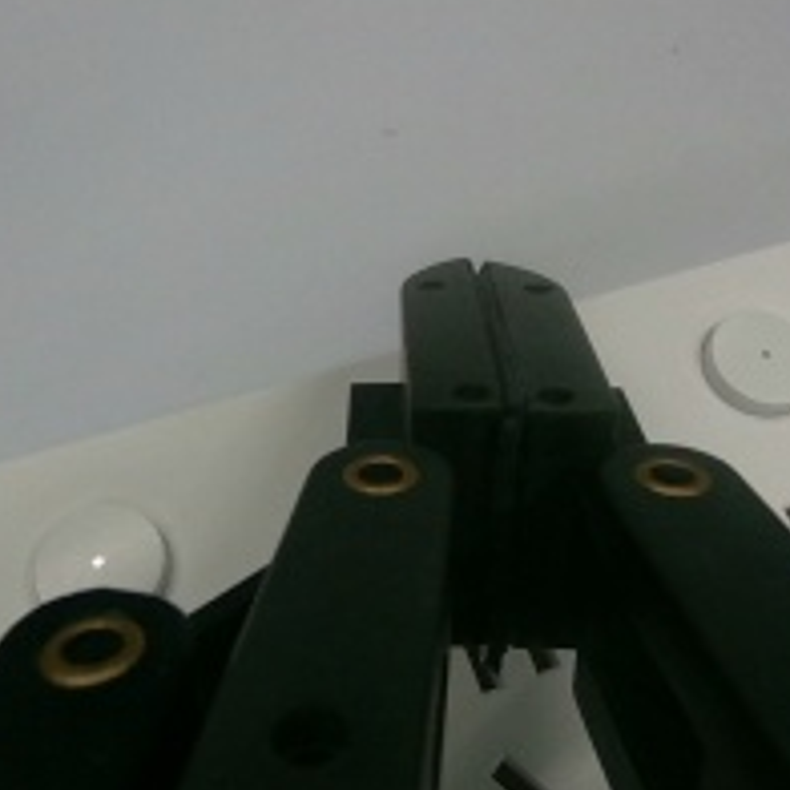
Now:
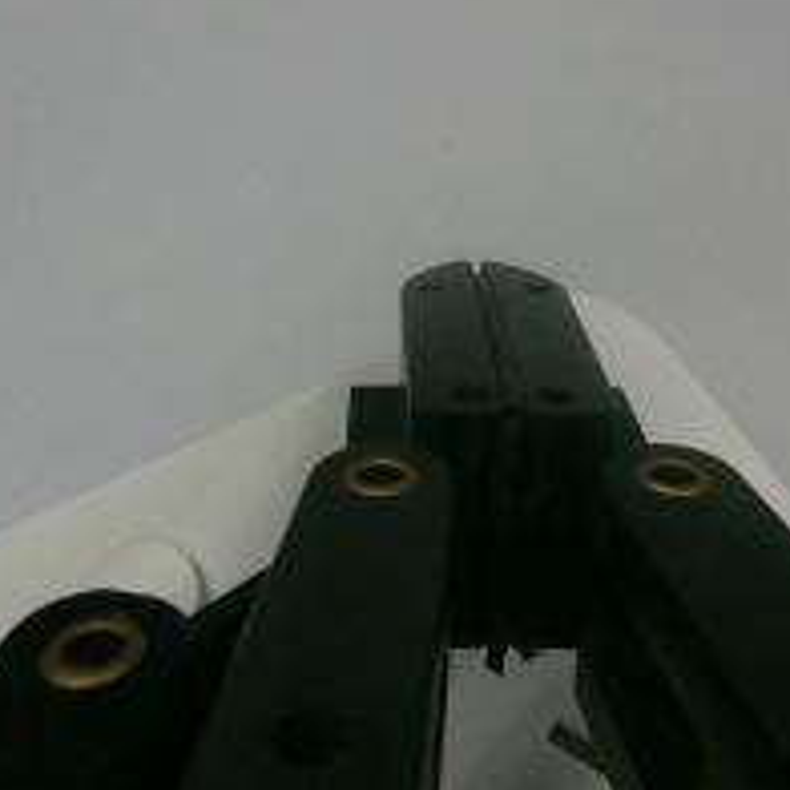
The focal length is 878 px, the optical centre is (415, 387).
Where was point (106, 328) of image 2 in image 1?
[551, 170]
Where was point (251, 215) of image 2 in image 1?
[671, 95]
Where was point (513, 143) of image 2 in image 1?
out of view
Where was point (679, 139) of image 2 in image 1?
out of view
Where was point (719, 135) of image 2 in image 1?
out of view
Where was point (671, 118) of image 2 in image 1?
out of view
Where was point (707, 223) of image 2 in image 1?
out of view
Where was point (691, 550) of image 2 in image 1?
on the gripper
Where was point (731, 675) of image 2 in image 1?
on the gripper
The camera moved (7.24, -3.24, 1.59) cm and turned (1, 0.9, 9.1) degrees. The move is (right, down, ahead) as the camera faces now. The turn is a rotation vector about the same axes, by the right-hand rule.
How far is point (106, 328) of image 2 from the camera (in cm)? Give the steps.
Same point in image 1: (551, 170)
Lens distortion: small
With the camera's turn undone = (551, 170) rotated by (-1, -0.9, -9.1) degrees = (502, 169)
Disparity in x = 502 - 106 = 396 px
Pixels from centre = 502 - 415 = 87 px
Depth = (focal length * move right - pixels from centre * move ahead) / disparity = (878 * 7.24 - 87 * 1.59) / 396 = (6356.72 - 138.33) / 396 = 6218.39 / 396 = 15.7 cm
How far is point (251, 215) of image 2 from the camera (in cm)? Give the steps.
Same point in image 1: (671, 95)
Lens distortion: small
With the camera's turn undone = (671, 95) rotated by (-1, -0.9, -9.1) degrees = (607, 78)
Disparity in x = 607 - 251 = 356 px
Pixels from centre = 607 - 415 = 192 px
Depth = (focal length * move right - pixels from centre * move ahead) / disparity = (878 * 7.24 - 192 * 1.59) / 356 = (6356.72 - 305.28) / 356 = 6051.44 / 356 = 17.0 cm
